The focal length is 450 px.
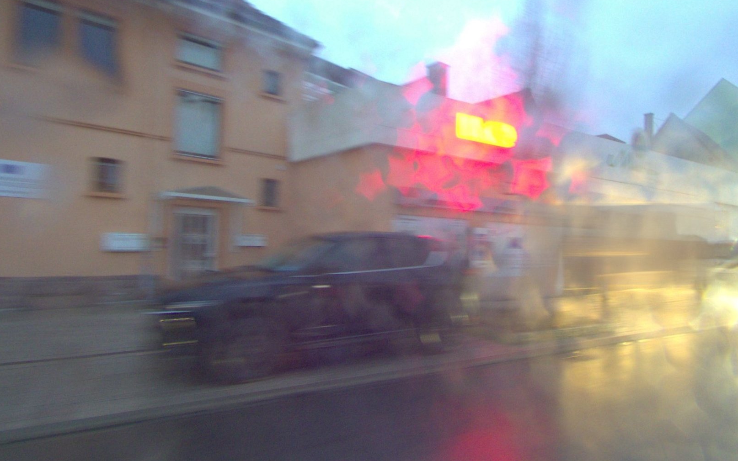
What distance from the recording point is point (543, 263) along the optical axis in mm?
13542

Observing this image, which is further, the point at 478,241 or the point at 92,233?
the point at 478,241

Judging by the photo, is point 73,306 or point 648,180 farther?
point 648,180

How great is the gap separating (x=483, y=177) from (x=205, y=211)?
750 cm

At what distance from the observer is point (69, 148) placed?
9.99 m

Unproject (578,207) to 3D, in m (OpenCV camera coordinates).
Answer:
(6.25, -0.66, 13.22)

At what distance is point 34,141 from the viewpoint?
379 inches

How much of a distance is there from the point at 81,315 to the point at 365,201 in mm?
6640

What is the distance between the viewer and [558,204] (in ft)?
45.1

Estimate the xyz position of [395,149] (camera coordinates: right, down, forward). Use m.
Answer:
(0.64, -1.88, 10.87)

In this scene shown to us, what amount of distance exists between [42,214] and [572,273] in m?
14.7

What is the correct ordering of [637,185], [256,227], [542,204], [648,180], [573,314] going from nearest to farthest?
[573,314] → [256,227] → [542,204] → [637,185] → [648,180]

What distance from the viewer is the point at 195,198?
1167 centimetres

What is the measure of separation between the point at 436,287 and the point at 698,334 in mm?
9699

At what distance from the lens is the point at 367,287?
5659 mm

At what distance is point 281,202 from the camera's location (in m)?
13.2

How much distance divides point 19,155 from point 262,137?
541cm

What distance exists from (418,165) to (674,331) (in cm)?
635

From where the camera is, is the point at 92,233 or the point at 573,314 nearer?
the point at 573,314

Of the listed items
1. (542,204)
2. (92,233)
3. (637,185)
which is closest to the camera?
(92,233)

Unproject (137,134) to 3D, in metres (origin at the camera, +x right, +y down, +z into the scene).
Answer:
(-5.42, -2.18, 10.83)

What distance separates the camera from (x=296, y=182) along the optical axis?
13.1 m

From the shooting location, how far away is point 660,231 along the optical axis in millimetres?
18301
